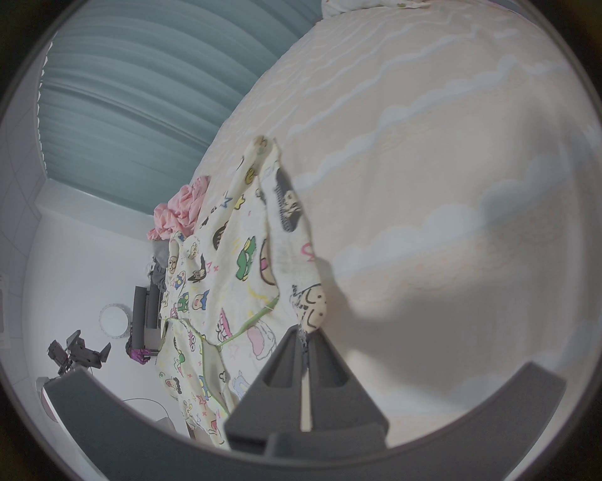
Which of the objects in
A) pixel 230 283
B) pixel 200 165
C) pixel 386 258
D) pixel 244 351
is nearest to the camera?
pixel 386 258

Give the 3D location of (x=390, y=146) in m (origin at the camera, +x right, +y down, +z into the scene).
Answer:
(0.055, -0.058, 0.083)

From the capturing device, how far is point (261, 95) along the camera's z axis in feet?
1.28

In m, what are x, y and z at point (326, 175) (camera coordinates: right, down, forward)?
(0.019, -0.048, 0.114)

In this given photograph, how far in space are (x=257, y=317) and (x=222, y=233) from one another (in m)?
0.14

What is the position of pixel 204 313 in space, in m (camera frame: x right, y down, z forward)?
(-0.125, 0.094, 0.181)

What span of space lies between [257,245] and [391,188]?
116mm

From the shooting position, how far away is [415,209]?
2.67 inches

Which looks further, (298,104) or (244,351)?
(298,104)

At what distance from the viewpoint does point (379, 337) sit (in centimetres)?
6.5

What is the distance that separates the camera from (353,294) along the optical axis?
0.08m

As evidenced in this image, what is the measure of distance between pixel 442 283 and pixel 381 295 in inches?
1.11

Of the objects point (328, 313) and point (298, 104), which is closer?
point (328, 313)

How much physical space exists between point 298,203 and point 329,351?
0.10 m

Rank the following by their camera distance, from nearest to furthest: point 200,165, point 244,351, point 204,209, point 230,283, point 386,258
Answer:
point 386,258
point 244,351
point 230,283
point 204,209
point 200,165

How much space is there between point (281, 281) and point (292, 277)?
0.01 metres

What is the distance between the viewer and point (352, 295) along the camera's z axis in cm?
8.0

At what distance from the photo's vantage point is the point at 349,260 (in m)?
0.09

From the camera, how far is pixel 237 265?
0.17 m

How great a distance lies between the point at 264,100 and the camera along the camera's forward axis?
332mm

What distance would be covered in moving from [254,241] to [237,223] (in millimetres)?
53

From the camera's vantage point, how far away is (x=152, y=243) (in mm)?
453

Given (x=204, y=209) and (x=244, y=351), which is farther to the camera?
(x=204, y=209)
